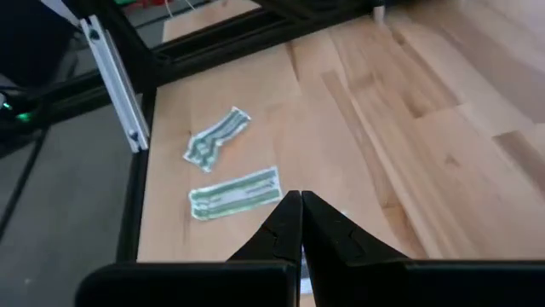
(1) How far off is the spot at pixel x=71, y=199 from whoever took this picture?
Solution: Maybe 147.5 cm.
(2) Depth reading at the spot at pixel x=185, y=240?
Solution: I'd say 23.9 cm.
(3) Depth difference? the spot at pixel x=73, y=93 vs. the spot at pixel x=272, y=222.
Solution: The spot at pixel x=73, y=93 is farther by 32.6 cm.
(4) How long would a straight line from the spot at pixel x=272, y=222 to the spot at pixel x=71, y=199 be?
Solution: approx 180.4 cm
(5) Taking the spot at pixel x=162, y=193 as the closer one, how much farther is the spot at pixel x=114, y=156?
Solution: Approximately 5.0 cm.
